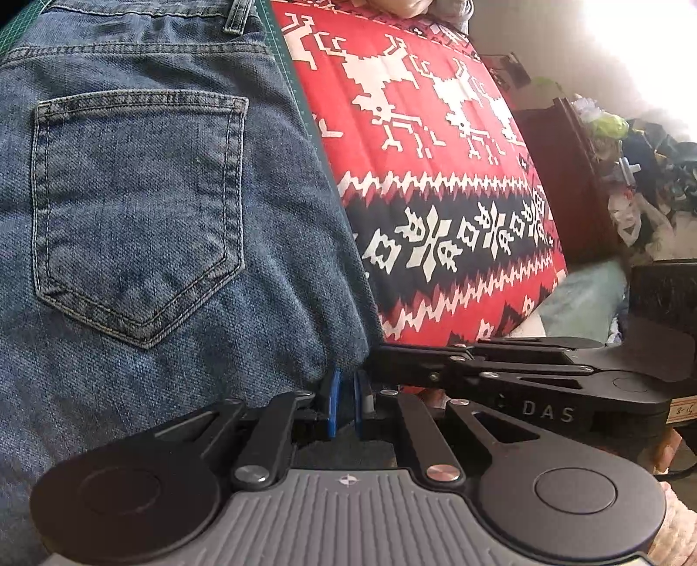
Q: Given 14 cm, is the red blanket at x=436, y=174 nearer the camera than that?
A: No
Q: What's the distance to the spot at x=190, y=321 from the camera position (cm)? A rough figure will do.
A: 13 cm
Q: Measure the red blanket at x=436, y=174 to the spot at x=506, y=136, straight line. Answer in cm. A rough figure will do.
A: 19 cm
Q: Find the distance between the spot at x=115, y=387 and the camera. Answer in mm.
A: 108 mm
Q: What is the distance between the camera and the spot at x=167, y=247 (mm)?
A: 123 mm
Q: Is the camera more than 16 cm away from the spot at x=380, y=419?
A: No
